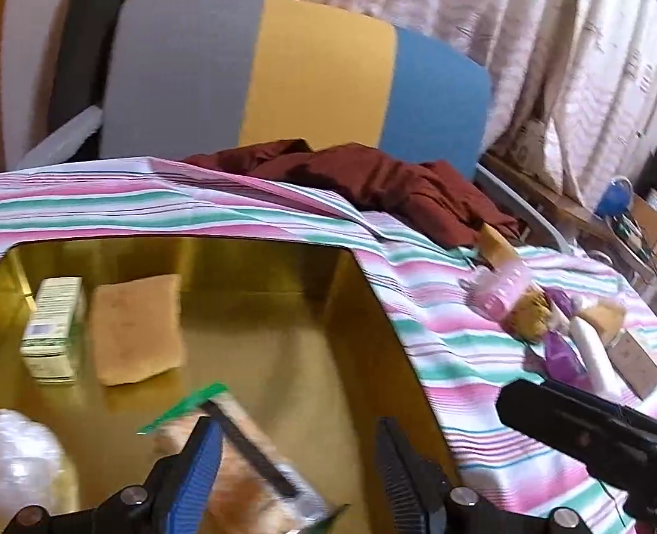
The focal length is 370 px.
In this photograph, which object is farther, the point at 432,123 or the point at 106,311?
the point at 432,123

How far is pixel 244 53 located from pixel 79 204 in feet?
2.21

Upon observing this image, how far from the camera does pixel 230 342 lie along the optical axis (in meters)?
0.24

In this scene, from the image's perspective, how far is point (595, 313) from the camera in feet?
1.30

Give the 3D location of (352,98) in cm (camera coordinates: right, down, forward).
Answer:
(7.1, -46.5, 92.6)

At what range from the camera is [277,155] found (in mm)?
616

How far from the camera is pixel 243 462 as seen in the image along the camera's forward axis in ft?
0.50

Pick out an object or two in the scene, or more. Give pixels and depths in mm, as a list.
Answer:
- gold tray [365,340]: 244 mm
- green-and-white box [53,328]: 177 mm
- tan sponge [136,328]: 200 mm
- dark red cloth [382,179]: 481 mm

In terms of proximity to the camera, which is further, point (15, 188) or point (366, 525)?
point (15, 188)

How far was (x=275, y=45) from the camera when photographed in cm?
82.1

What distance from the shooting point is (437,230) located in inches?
17.93

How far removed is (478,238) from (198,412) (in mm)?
431

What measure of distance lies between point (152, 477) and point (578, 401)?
5.25 inches

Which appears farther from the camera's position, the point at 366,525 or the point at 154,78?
the point at 154,78

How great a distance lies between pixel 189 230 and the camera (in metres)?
0.34

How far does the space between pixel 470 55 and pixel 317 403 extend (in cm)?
134.3

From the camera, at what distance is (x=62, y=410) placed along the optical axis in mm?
163

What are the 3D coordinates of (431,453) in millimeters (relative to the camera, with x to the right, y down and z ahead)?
(54, 92, 163)
